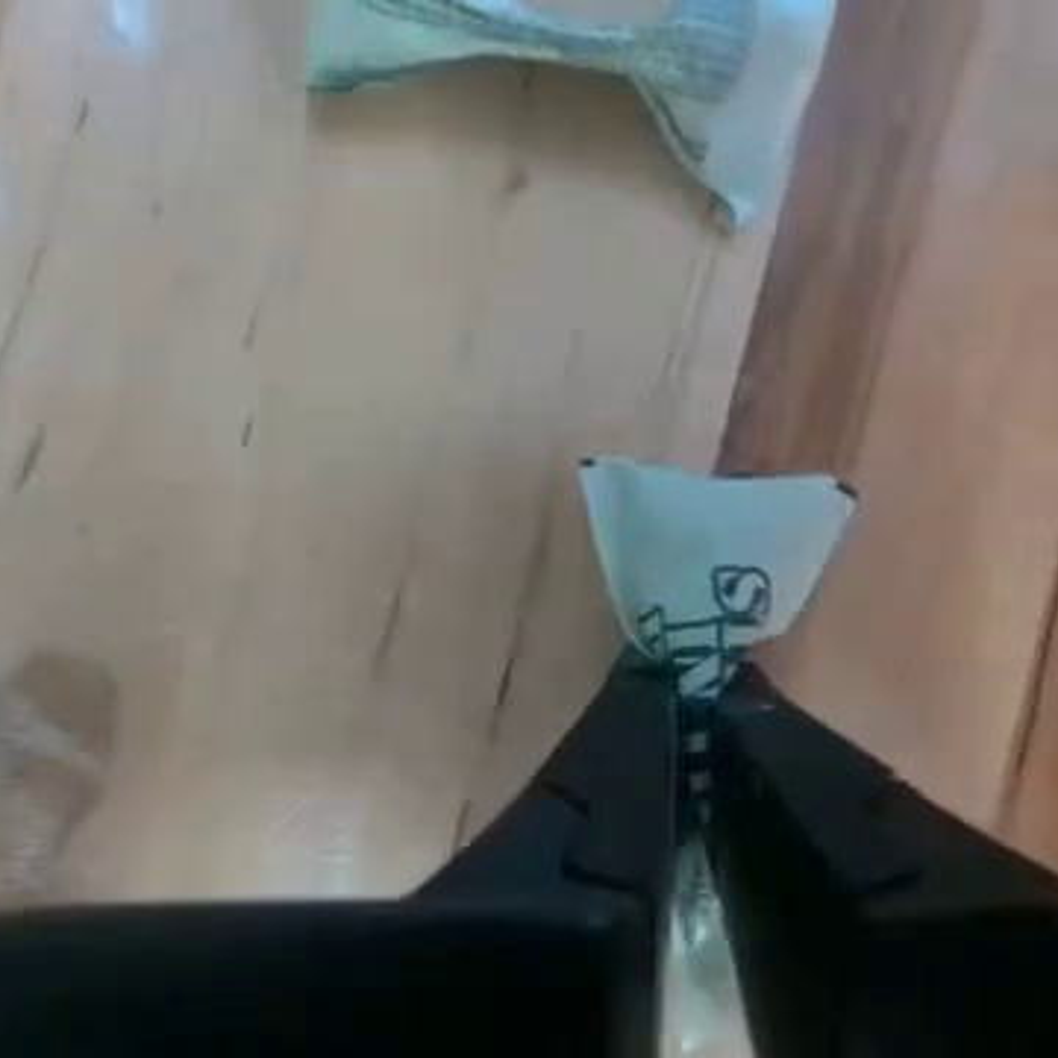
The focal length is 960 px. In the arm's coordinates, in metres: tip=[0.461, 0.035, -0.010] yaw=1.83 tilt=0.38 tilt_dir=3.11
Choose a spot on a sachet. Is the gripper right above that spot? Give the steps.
Sachet: pixel (689, 653)
Going straight down, the gripper lands at: (686, 695)
Error right in the picture ~ -0.002 m
Error up in the picture ~ 0.006 m
Picture right, in the arm's axes = (cos(yaw), sin(yaw)) = (cos(1.83), sin(1.83)) = (-0.256, 0.967)
Picture up, in the arm's axes = (-sin(yaw), cos(yaw)) = (-0.967, -0.256)
Move = error right * picture right + error up * picture up = -0.002 * (-0.256, 0.967) + 0.006 * (-0.967, -0.256) = (-0.005, -0.003) m
Target = tip + move = (0.461, 0.035) + (-0.005, -0.003) = (0.456, 0.032) m
Distance to move = sqrt((-0.005)**2 + (-0.003)**2) = 0.006 m
Lined up (within 0.02 m)? 0.006 < 0.02, so yes
